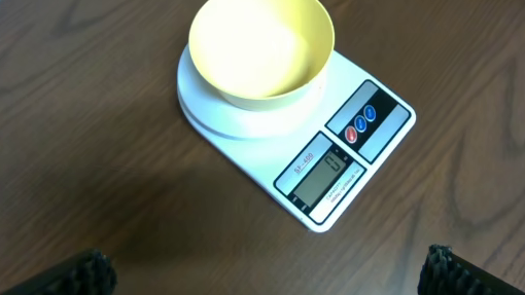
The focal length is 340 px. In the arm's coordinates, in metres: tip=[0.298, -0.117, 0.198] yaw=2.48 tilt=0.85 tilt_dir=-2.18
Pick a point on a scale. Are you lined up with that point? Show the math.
Scale: pixel (333, 168)
Spot straight below the gripper: (282, 283)
Error right in the image ≈ 0.046 m
Error up in the image ≈ 0.095 m
Image right, in the arm's axes = (cos(yaw), sin(yaw)) = (cos(2.48), sin(2.48)) = (-0.789, 0.614)
Image up, in the arm's axes = (-sin(yaw), cos(yaw)) = (-0.614, -0.789)
Move = error right × image right + error up × image up = 0.046 × (-0.789, 0.614) + 0.095 × (-0.614, -0.789) = (-0.095, -0.047) m
Target = tip + move = (0.298, -0.117) + (-0.095, -0.047) = (0.203, -0.164) m
Length of the move = √((-0.095)² + (-0.047)²) = 0.106 m
Lined up (within 0.02 m)? 0.106 ≥ 0.02, so no
